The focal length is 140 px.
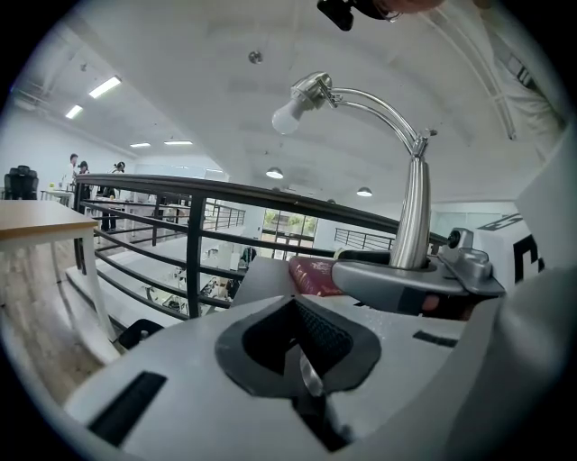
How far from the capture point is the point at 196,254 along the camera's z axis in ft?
1.852

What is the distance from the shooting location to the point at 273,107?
278.3 cm

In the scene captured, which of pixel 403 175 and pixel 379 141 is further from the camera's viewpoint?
pixel 403 175

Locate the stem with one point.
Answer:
(413,218)

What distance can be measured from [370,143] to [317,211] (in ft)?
14.292

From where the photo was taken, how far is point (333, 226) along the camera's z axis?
7.944m

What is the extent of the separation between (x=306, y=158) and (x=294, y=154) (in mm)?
550

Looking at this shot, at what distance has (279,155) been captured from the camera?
5.123 m

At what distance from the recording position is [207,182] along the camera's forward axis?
1.762 ft

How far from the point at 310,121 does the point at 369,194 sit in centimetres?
301.4

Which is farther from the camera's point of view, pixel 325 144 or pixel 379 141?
pixel 325 144

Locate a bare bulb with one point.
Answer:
(288, 112)

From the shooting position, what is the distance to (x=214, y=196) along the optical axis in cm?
54.9

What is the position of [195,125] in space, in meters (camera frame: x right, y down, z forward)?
(-1.923, -2.122, 2.023)

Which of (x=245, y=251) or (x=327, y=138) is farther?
(x=245, y=251)

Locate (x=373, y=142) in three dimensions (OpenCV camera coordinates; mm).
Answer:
(2485, -2592, 3259)

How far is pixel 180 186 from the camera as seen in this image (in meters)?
0.519

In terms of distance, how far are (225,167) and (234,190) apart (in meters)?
4.539

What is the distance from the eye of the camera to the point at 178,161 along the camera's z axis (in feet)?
14.336
